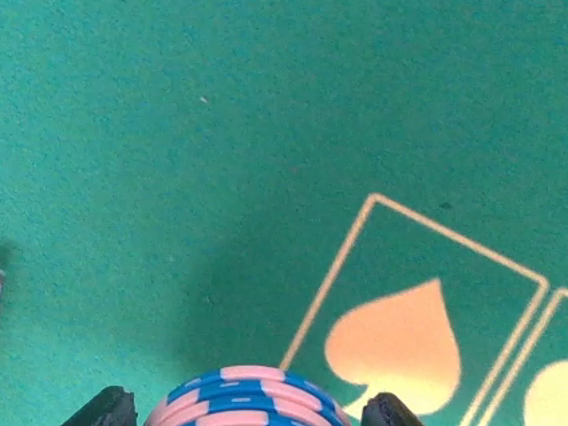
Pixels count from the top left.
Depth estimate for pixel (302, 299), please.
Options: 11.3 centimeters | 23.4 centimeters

11.3 centimeters

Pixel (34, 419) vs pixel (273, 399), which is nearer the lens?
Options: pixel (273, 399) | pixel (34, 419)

pixel (273, 399)

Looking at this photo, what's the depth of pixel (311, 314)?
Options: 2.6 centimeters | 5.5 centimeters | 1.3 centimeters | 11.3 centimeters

11.3 centimeters

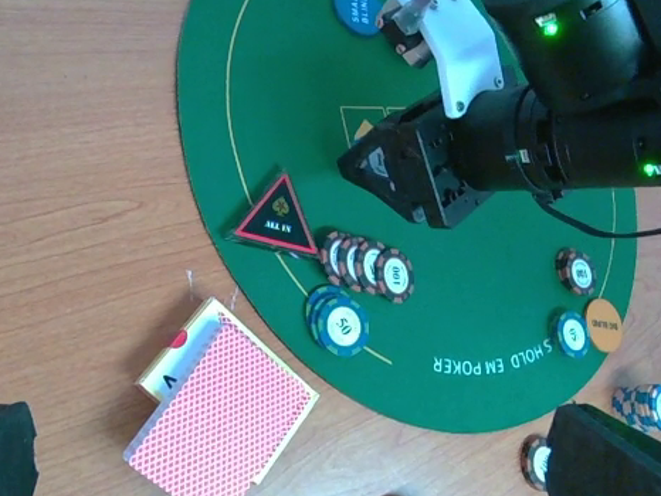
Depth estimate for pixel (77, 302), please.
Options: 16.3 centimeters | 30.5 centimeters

30.5 centimeters

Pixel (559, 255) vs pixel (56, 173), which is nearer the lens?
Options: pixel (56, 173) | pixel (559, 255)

pixel (56, 173)

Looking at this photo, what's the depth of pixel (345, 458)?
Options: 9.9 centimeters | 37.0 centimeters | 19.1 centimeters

37.0 centimeters

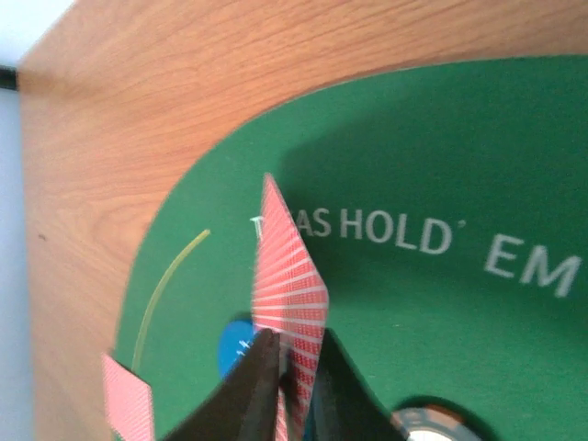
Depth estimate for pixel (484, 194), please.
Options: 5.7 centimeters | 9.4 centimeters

9.4 centimeters

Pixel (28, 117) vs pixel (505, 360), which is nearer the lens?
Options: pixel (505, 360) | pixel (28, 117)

pixel (505, 360)

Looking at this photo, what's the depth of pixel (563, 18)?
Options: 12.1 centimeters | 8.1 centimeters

8.1 centimeters

